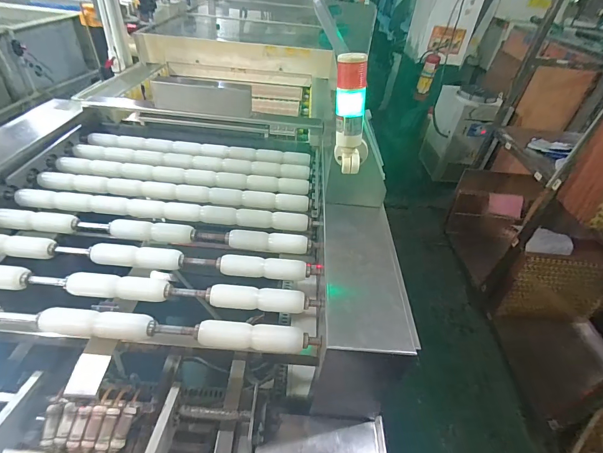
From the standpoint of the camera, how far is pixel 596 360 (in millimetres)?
1456

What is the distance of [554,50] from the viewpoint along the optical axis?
1.98 m

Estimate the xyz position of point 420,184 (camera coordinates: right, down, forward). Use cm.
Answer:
(83.6, -29.8, 225.4)

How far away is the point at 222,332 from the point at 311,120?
86.3cm

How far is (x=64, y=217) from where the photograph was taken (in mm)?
735

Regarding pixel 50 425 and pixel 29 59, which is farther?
pixel 29 59

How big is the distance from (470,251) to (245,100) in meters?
1.62

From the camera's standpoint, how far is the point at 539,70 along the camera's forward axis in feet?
6.25

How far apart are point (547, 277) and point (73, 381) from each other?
1.86 m

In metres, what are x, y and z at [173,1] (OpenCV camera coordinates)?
(-0.686, -1.198, 1.713)

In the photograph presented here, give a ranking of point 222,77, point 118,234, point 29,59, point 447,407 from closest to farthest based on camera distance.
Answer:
1. point 118,234
2. point 447,407
3. point 222,77
4. point 29,59

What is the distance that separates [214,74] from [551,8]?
4.933ft

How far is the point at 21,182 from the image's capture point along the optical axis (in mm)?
822

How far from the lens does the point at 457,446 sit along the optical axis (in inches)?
48.81

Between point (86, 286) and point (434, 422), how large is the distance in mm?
1364

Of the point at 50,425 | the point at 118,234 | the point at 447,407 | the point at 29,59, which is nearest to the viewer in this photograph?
the point at 50,425

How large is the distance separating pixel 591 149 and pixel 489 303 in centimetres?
83.7

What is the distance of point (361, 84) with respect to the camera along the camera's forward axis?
1.802 feet

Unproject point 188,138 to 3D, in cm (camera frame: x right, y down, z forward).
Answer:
(-37.3, -29.1, 105.6)

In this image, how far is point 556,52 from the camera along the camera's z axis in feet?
6.46

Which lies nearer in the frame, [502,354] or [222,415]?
[222,415]

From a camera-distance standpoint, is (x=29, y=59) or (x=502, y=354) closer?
(x=502, y=354)

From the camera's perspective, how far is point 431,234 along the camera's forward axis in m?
2.11
